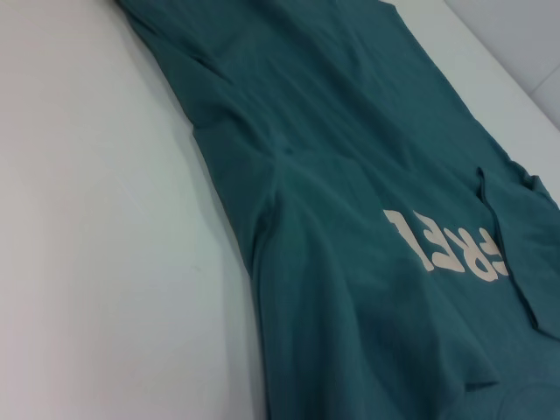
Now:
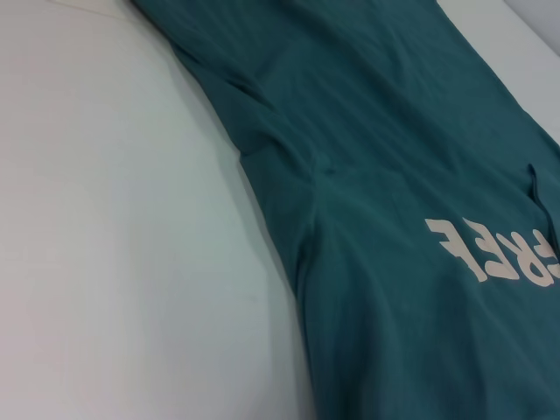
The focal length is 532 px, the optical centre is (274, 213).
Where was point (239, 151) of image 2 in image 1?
[192, 124]
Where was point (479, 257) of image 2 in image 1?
[426, 248]
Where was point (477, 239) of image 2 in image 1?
[425, 231]
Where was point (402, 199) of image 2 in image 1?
[355, 187]
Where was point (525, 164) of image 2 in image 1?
[475, 167]
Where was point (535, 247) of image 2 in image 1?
[480, 244]
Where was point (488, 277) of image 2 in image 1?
[435, 268]
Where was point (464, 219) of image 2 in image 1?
[414, 211]
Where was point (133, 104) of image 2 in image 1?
[81, 66]
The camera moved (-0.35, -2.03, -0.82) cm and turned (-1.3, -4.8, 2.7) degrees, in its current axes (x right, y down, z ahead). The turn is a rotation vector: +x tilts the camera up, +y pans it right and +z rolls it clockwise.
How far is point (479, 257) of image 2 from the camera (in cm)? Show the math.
Same point in image 1: (426, 248)
Lens distortion: small
With the camera's turn undone = (426, 248) rotated by (1.3, 4.8, -2.7) degrees = (477, 228)
Disparity in y = 228 − 257 = -29 px
Pixels from centre = 228 − 213 = 15 px
Depth = (focal length × move down − pixels from centre × move ahead) ÷ disparity = (532 × (-2.03) − 15 × (-0.82)) ÷ (-29) = (-1079.96 − (-12.3)) ÷ (-29) = -1067.66 ÷ (-29) = 36.8 cm
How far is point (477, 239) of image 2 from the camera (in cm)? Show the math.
Same point in image 1: (425, 231)
Lens distortion: small
With the camera's turn undone = (425, 231) rotated by (1.3, 4.8, -2.7) degrees = (475, 211)
Disparity in y = 211 − 239 = -28 px
Pixels from centre = 211 − 213 = -2 px
Depth = (focal length × move down − pixels from centre × move ahead) ÷ disparity = (532 × (-2.03) − (-2) × (-0.82)) ÷ (-28) = (-1079.96 − 1.64) ÷ (-28) = -1081.6 ÷ (-28) = 38.6 cm
